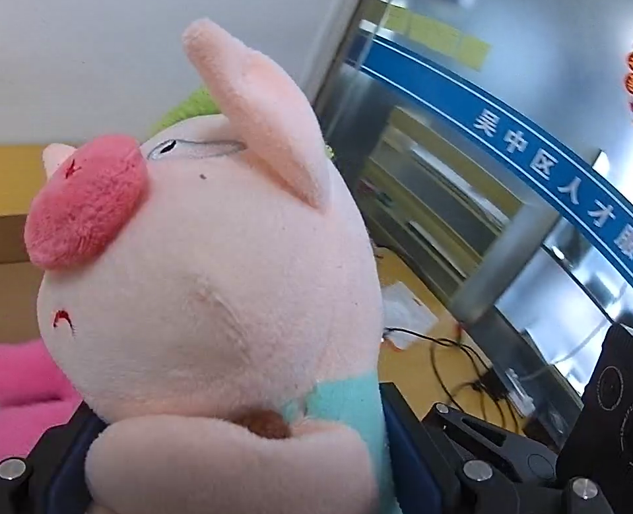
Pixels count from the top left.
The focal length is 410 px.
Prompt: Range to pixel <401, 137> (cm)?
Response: Approximately 93.3 cm.

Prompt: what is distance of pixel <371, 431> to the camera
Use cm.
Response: Approximately 9.0 cm.

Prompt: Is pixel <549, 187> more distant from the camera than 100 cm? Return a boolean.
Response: False

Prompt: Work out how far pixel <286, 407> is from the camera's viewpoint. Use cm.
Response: Approximately 8.1 cm.

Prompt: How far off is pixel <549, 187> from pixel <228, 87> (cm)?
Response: Approximately 77.4 cm.

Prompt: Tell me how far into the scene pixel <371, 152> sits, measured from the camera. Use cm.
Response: Approximately 99.8 cm.

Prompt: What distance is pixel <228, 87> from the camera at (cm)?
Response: Approximately 8.5 cm.

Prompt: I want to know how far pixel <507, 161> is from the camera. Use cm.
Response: Approximately 74.5 cm.

